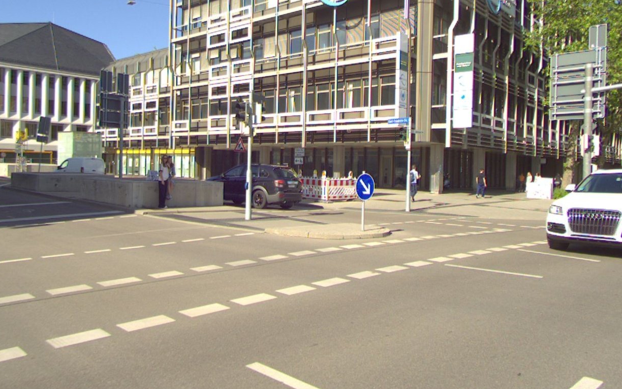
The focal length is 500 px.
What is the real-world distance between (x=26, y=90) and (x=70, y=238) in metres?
60.0

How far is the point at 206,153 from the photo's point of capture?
46.6 metres

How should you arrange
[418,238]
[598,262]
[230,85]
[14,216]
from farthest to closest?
[230,85]
[14,216]
[418,238]
[598,262]

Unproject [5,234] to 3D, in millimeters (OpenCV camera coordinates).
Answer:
(-6391, 831, 9895)

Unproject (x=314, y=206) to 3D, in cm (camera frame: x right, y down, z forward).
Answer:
(11, 48, 2123)

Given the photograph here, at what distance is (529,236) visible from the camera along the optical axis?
12573 mm

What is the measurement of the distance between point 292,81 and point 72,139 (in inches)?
808

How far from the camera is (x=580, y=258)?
941 cm

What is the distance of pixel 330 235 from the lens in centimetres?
1094

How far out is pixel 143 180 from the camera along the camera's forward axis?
15.4 m

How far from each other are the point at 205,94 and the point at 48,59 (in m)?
33.2

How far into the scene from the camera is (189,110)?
41.9m

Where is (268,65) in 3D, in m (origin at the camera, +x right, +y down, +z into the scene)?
(-3.27, -9.39, 37.68)

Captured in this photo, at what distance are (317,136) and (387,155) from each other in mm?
10510

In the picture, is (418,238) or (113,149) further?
(113,149)

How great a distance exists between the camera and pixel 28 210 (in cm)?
1455

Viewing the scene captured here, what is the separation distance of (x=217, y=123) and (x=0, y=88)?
3454 cm

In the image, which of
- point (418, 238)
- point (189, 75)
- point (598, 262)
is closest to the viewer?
point (598, 262)

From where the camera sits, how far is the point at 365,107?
31.6 metres

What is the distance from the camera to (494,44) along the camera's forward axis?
43.3 m

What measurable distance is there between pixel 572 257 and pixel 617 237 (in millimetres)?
917

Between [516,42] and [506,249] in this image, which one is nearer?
[506,249]

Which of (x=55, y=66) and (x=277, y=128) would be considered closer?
(x=277, y=128)
